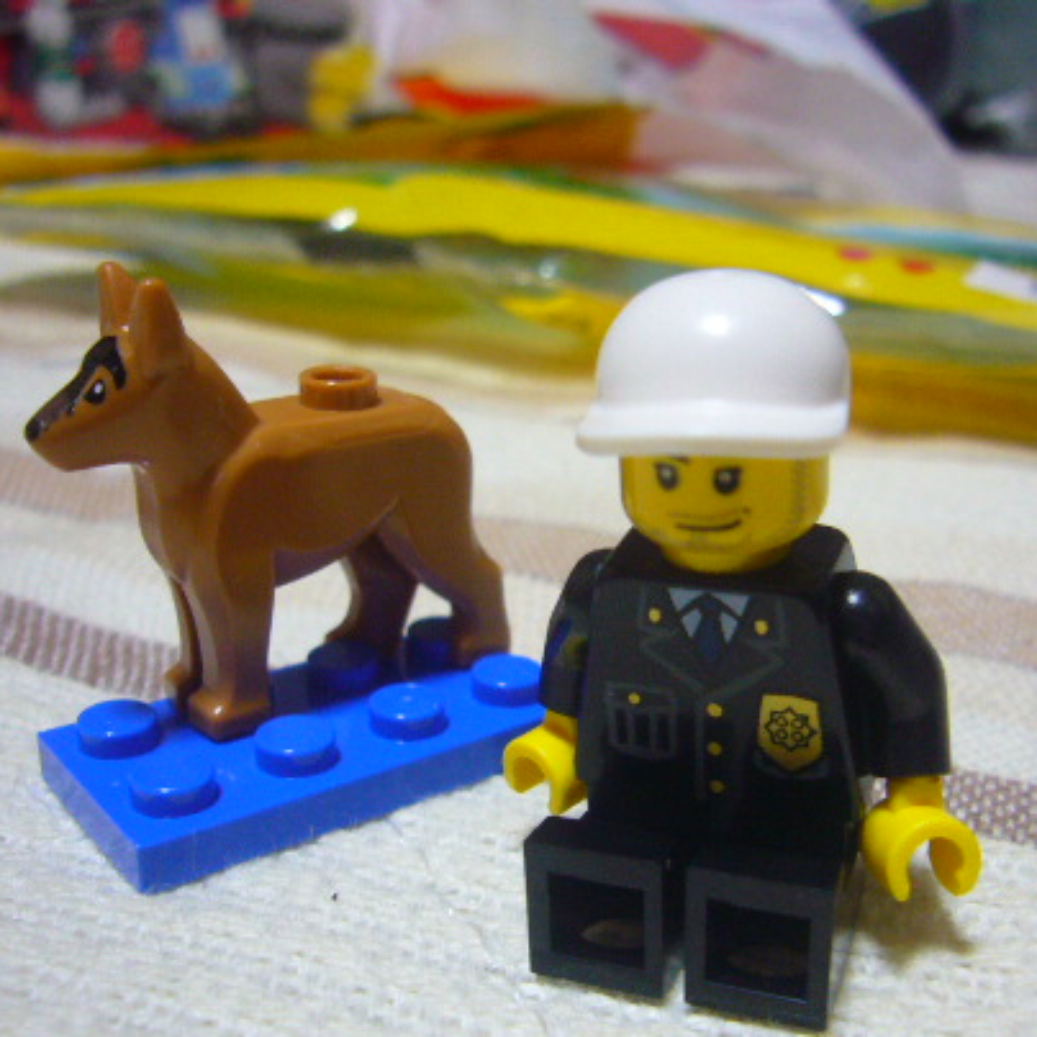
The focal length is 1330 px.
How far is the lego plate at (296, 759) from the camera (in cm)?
8.8
